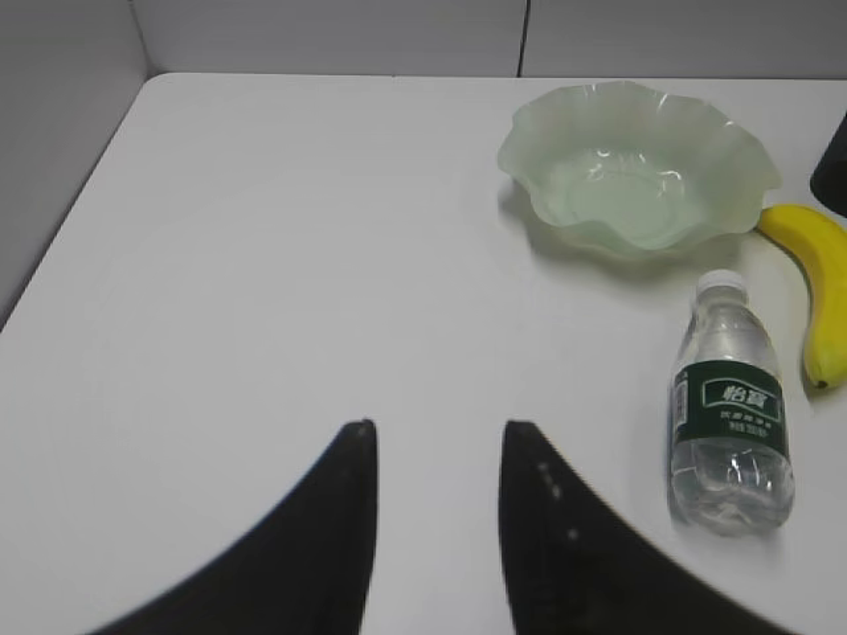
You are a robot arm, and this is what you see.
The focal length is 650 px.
From the end effector fingertips to the bottle seen at (731, 468) it is twenty-seven centimetres.
